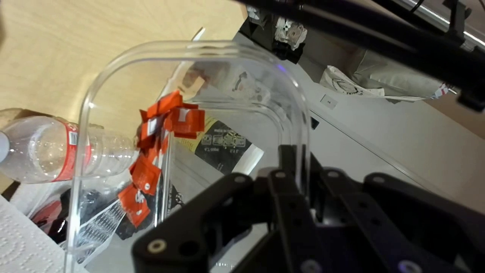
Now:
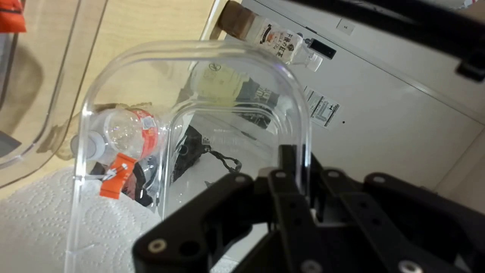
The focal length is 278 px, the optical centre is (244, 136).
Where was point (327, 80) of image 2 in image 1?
[309, 148]
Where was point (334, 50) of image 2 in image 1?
[317, 122]
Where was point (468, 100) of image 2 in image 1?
[443, 184]
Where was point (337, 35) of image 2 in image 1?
[321, 107]
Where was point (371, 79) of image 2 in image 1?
[351, 152]
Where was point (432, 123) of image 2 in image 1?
hidden
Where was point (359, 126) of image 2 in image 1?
hidden
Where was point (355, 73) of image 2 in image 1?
[336, 145]
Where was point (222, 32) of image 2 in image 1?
[198, 76]
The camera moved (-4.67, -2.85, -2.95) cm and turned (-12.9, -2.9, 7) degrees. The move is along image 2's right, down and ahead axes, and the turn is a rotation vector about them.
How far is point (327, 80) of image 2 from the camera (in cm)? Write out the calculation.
In image 1: (309, 148)
Lens distortion: small
Corrected for the turn = (309, 148) rotated by (12.9, 2.9, -7) degrees = (323, 75)
Disparity in y = 75 − 80 = -5 px, too small to triangulate
Depth ≈ 231.9 cm
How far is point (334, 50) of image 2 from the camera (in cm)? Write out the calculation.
In image 1: (317, 122)
Lens distortion: small
Corrected for the turn = (317, 122) rotated by (12.9, 2.9, -7) degrees = (329, 46)
Disparity in x = 329 − 334 = -5 px, too small to triangulate
Depth ≈ 219.1 cm
